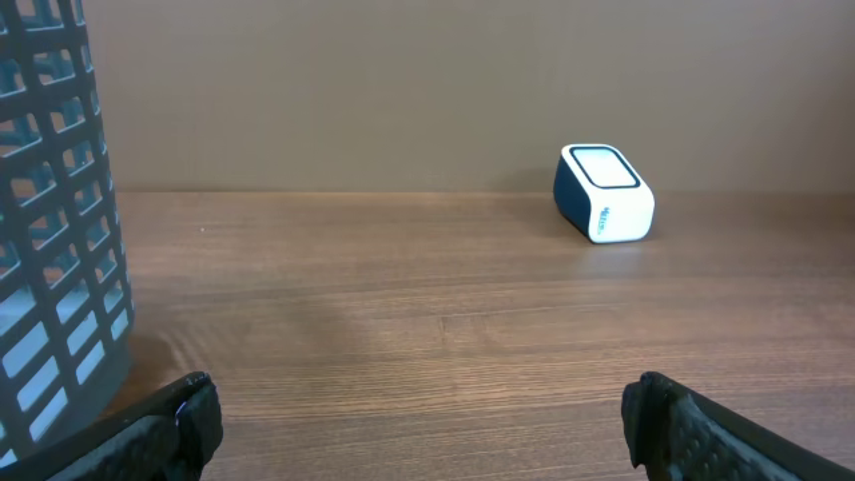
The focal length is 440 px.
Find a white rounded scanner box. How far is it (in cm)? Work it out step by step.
Pixel: (604, 195)
Endpoints: (553, 193), (651, 193)
Size in the image = 651 - 553 = 98 px
Physical size: about 11.7 cm
Depth = focal length * physical size / size in the image = 440 * 11.7 / 98 = 52.5 cm
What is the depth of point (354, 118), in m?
0.574
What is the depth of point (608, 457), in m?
0.278
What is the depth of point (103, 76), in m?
0.511
